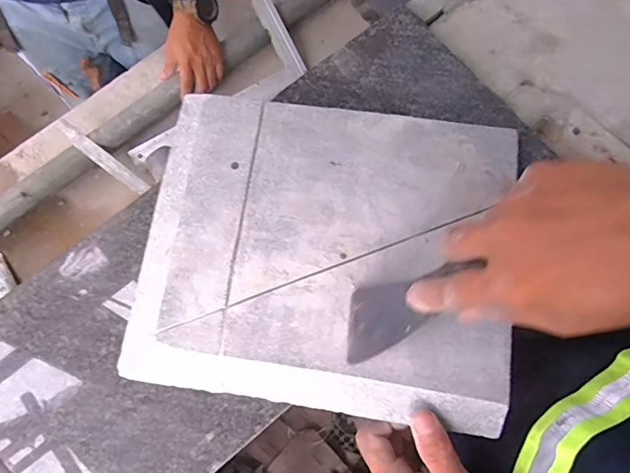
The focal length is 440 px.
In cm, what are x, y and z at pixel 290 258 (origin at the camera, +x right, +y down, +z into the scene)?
(-1.8, 1.6, 33.2)

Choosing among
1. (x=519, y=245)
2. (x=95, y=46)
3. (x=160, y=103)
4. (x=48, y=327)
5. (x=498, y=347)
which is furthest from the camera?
(x=95, y=46)

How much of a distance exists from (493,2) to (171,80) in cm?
57.0

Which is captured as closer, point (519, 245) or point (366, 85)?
point (519, 245)

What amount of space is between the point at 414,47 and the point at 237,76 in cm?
54.0

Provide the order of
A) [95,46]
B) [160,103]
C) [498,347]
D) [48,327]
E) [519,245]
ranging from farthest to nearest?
1. [95,46]
2. [160,103]
3. [48,327]
4. [498,347]
5. [519,245]

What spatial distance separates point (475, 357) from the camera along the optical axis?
313mm

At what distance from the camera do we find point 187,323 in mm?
324

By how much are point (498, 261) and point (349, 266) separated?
0.415ft

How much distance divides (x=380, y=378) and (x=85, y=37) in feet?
2.930

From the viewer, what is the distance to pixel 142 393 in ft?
1.093

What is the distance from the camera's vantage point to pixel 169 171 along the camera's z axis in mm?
365

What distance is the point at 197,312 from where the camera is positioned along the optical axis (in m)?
0.326

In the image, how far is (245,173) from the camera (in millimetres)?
347

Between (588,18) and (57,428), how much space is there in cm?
57.5

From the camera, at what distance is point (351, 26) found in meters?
0.874

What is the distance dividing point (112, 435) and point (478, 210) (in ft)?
1.038

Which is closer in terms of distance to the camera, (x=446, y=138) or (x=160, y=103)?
(x=446, y=138)

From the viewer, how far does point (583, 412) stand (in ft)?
0.968

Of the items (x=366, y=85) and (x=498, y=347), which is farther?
(x=366, y=85)

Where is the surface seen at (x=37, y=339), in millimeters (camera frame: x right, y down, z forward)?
(-211, 78, 344)

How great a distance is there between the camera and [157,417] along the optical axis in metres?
0.330

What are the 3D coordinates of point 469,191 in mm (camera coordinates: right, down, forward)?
(119, -35, 338)
